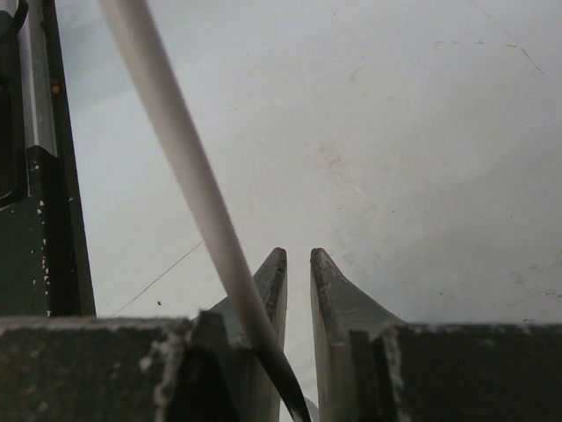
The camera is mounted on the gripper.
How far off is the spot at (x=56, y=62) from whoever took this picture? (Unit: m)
0.335 metres
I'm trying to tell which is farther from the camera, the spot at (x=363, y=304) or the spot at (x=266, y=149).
the spot at (x=266, y=149)
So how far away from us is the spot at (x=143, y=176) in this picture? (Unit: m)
0.260 metres
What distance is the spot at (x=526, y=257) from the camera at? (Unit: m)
0.190 metres
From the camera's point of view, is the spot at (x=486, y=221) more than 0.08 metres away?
yes
